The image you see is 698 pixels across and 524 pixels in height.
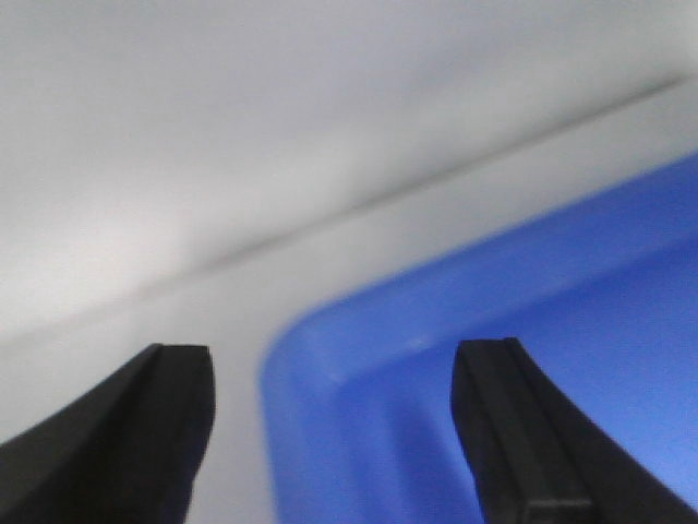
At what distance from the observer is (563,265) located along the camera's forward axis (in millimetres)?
266

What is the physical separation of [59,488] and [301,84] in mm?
305

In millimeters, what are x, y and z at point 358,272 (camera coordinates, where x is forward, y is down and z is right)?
(331, 21, 13)

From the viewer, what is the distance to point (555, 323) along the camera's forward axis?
25.1 cm

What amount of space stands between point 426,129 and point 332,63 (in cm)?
8.3

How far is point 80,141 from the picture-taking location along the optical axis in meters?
0.324

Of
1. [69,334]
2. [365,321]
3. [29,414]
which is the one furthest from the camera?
[69,334]

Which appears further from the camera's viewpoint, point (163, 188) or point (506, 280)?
point (163, 188)

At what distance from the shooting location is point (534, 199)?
338mm

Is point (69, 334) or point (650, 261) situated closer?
point (650, 261)

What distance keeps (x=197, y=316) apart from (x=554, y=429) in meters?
0.297

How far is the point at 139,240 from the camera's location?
366 millimetres

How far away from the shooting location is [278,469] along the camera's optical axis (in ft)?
0.664

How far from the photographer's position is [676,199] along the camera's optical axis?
0.871 ft

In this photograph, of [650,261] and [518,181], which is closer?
[650,261]

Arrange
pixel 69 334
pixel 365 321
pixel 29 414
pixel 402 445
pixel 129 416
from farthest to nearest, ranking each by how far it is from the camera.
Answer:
pixel 69 334, pixel 29 414, pixel 365 321, pixel 402 445, pixel 129 416

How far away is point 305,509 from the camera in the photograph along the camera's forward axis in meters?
0.193

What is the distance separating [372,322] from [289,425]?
0.063 metres

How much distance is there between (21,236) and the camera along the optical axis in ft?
1.129

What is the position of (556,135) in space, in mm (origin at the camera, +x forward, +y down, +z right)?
(396, -75, 160)

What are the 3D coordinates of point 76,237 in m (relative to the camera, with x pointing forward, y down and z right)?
(0.353, 0.000, -0.170)

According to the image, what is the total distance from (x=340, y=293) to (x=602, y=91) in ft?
0.820

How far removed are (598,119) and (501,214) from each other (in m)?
0.128
